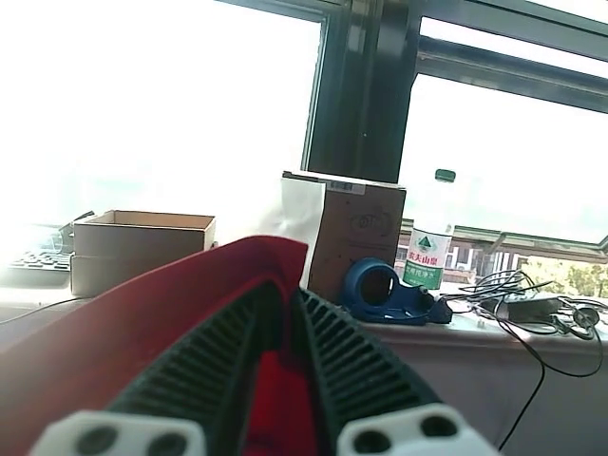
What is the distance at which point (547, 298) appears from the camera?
74.4 centimetres

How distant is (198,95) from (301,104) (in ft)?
0.65

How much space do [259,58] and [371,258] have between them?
43.7 cm

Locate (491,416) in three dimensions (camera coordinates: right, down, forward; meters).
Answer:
(0.301, 0.305, 0.681)

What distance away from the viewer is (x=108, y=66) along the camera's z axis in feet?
2.56

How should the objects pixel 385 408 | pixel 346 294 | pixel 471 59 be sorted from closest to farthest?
pixel 385 408 < pixel 346 294 < pixel 471 59

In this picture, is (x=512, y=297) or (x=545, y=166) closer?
(x=512, y=297)

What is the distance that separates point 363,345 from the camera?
0.334 ft

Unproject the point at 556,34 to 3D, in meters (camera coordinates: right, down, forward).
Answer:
(0.502, -0.368, 0.846)

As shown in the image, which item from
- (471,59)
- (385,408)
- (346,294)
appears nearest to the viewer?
(385,408)

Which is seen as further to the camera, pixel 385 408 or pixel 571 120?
pixel 571 120

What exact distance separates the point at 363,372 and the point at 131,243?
52.1 cm

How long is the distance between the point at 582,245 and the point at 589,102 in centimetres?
34.4

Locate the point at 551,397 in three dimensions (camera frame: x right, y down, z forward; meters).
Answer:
(0.403, 0.280, 0.692)

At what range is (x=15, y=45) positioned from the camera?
0.74 metres

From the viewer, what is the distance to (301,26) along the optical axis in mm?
811

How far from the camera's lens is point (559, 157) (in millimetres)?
1019

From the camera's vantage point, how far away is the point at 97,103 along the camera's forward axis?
2.589ft

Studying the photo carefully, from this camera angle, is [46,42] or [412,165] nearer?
[46,42]

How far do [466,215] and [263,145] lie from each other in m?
0.51

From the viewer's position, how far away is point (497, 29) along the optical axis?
82.7 centimetres

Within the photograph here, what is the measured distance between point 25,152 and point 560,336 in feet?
3.12

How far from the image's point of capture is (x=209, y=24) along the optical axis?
78.9cm
